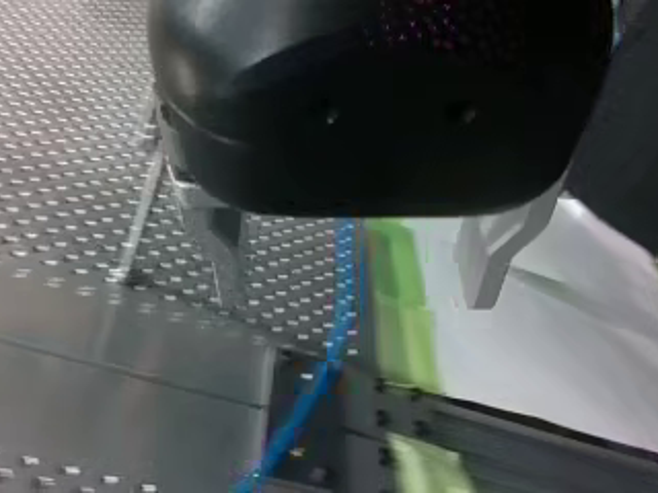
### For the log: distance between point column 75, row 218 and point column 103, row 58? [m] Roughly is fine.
About 0.27 metres apart.

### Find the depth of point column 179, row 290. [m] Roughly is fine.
About 0.44 metres.

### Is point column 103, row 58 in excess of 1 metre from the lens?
no

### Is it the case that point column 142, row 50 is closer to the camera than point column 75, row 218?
no

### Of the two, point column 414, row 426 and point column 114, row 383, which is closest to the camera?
Should be point column 114, row 383.

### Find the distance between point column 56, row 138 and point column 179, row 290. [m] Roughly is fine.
0.18 metres

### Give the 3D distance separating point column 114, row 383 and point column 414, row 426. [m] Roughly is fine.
About 0.20 metres.

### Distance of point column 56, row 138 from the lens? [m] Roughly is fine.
Its depth is about 0.51 metres.

